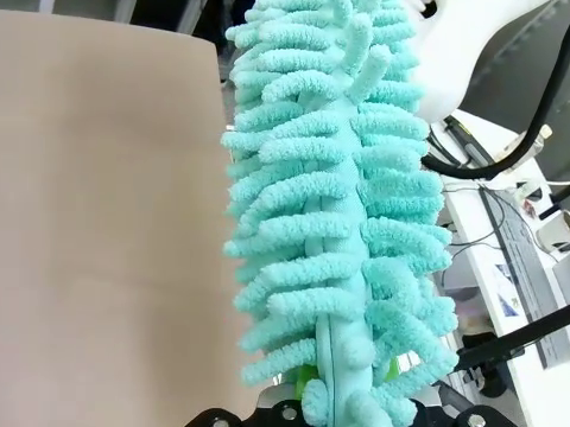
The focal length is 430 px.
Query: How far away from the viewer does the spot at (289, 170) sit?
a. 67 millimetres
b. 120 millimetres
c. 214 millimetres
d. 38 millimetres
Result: b
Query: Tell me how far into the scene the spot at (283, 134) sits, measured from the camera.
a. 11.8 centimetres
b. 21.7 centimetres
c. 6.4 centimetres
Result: a
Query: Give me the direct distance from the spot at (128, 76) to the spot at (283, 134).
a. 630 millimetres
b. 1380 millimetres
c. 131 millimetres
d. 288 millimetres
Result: a
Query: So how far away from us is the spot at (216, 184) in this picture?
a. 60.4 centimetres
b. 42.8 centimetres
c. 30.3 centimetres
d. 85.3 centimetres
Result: a
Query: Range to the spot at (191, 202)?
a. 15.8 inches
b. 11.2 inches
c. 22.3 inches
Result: c
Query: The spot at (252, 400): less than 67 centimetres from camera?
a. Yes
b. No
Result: a
